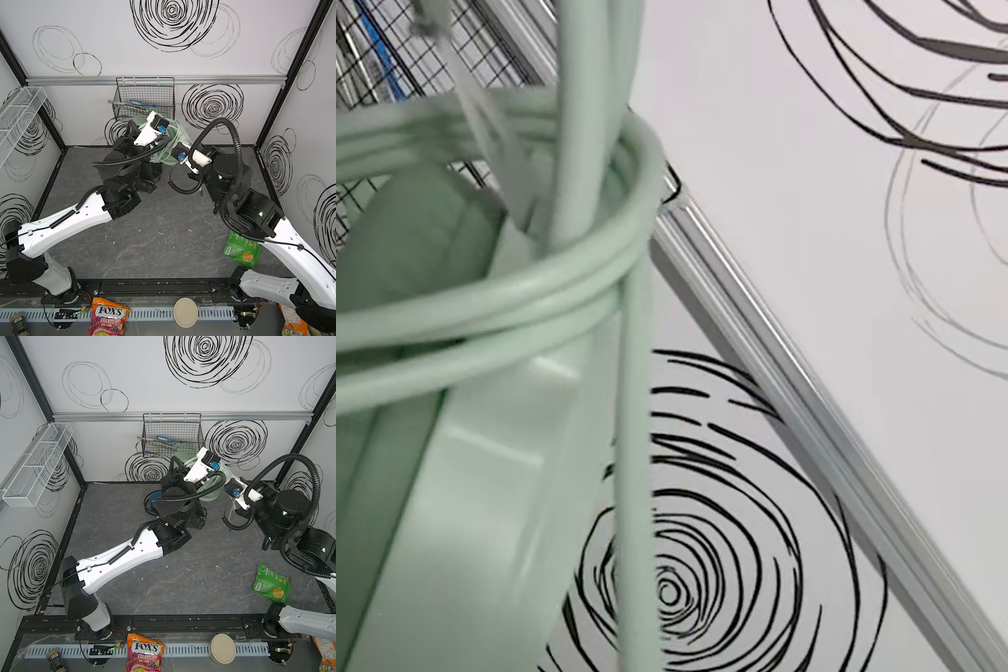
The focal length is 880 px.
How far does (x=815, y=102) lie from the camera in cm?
55.4

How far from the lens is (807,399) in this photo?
1.881 ft

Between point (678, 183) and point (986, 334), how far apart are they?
21.6 centimetres

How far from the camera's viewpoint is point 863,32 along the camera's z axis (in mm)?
538

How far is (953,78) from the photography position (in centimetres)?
53.5

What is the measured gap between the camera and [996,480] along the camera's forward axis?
58.8 cm

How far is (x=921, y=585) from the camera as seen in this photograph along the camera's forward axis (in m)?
0.586

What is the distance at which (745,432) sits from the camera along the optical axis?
2.033ft

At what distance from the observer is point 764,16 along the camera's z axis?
547mm

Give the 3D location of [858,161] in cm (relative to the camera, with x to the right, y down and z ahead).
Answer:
(11.5, -10.1, 55.7)

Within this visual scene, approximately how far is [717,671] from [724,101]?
39.7 centimetres

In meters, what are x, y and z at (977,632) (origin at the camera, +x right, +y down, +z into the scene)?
(0.209, 0.192, 0.599)

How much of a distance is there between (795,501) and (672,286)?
168 mm

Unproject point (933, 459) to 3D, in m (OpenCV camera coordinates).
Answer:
(0.176, 0.080, 0.593)

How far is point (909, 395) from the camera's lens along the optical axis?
0.586 m
